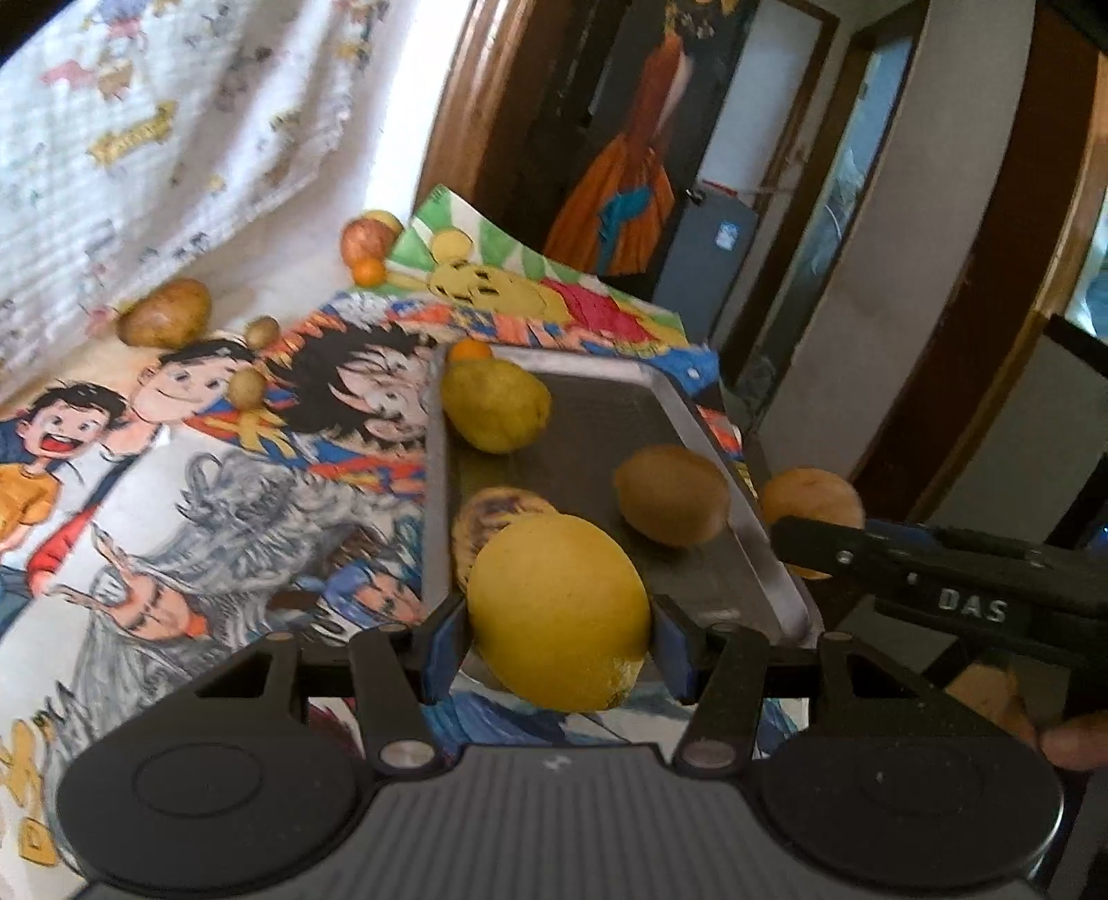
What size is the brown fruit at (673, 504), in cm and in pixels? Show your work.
Physical size ≈ 5.8 cm
Opposite edges: (664, 444), (680, 549)
Size in the image = √((680 - 664)² + (549 - 444)²) = 106 px
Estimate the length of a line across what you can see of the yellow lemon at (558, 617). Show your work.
Physical size ≈ 5.8 cm
Opposite edges: (549, 512), (568, 714)
Size in the image = √((568 - 549)² + (714 - 512)²) = 203 px
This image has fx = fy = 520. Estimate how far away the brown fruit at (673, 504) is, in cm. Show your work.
Distance from the camera = focal length × physical size / size in the image = 520 × 5.8 / 106 = 28.5 cm
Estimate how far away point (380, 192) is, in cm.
57.6
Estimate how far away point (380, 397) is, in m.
0.33
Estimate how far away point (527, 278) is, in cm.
61.1
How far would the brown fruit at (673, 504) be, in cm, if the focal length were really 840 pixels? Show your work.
Distance from the camera = focal length × physical size / size in the image = 840 × 5.8 / 106 = 46.0 cm
